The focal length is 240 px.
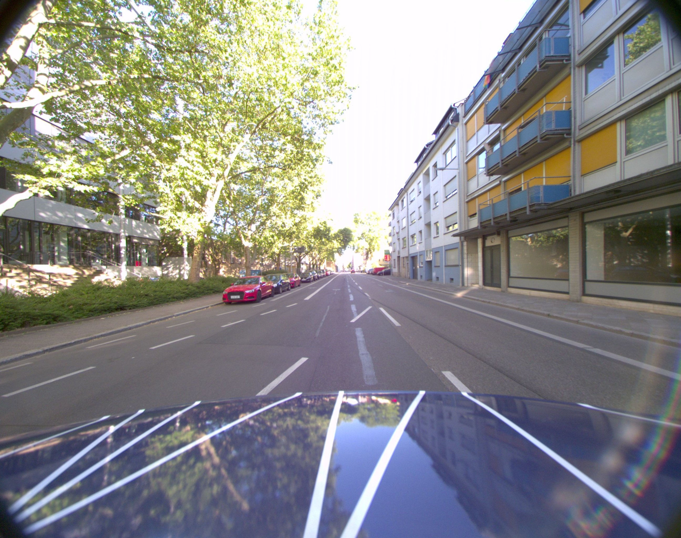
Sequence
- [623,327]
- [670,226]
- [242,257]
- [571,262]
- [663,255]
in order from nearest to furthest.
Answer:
[623,327] → [571,262] → [670,226] → [663,255] → [242,257]

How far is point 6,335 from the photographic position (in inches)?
245

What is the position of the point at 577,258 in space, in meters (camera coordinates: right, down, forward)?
(8.79, -0.48, 8.91)

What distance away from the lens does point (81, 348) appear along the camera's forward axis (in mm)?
5996

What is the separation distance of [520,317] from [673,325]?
309 cm

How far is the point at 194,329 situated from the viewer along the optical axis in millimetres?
7563

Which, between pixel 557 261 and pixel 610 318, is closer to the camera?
pixel 610 318

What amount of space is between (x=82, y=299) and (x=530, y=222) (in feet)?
61.4

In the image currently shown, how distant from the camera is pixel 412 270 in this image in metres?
32.0

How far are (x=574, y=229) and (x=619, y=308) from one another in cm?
306

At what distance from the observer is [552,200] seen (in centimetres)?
905

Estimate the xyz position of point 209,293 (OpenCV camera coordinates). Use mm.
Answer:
(-8467, 1357, 15268)

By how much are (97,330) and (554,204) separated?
1620 cm

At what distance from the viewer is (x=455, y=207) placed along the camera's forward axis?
18.5 metres

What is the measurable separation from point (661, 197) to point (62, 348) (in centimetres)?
1598

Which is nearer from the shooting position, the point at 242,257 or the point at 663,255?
the point at 663,255

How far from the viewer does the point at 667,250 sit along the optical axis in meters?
12.7

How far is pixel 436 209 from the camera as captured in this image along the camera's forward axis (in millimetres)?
22488

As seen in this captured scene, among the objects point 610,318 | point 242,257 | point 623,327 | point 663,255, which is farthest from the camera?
point 242,257

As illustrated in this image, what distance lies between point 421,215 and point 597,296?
2026 cm

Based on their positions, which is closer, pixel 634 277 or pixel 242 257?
pixel 634 277

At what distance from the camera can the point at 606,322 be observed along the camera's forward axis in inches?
257

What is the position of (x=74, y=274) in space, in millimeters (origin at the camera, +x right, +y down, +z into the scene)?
(-16268, 184, 14544)
